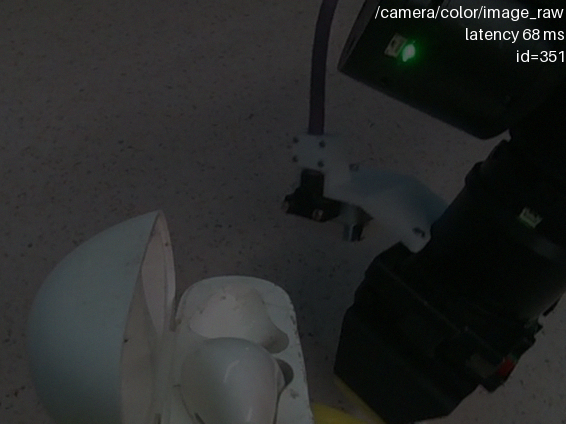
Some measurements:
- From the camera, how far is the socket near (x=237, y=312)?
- 0.09 meters
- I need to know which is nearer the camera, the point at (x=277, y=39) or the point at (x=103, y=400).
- The point at (x=103, y=400)
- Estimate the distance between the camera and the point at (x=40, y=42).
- 0.45 meters
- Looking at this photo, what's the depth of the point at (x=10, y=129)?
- 0.37 meters
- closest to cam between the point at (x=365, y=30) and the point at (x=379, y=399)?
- The point at (x=365, y=30)
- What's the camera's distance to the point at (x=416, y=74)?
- 0.17 meters
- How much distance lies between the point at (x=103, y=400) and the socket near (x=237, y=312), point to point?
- 0.03 meters
